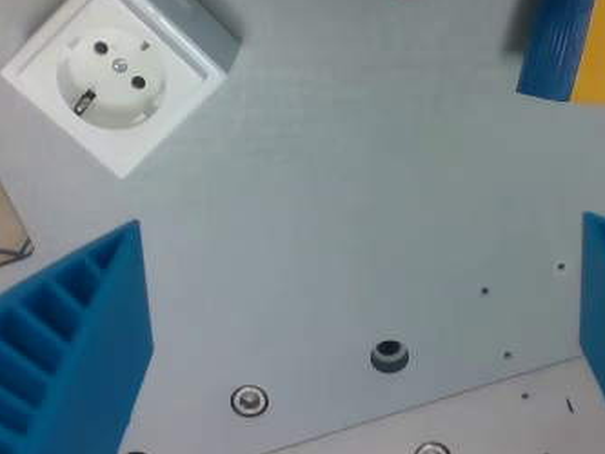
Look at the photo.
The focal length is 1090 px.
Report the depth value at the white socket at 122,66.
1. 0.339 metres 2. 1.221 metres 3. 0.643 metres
1. 0.339 metres
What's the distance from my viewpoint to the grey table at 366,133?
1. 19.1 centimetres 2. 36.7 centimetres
2. 36.7 centimetres
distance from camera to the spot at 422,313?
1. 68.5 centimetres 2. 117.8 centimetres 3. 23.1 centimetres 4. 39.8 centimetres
4. 39.8 centimetres
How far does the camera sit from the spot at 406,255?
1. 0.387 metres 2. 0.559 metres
1. 0.387 metres
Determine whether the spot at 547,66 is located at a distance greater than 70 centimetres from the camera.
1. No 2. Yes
1. No
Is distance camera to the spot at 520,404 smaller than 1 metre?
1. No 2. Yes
2. Yes
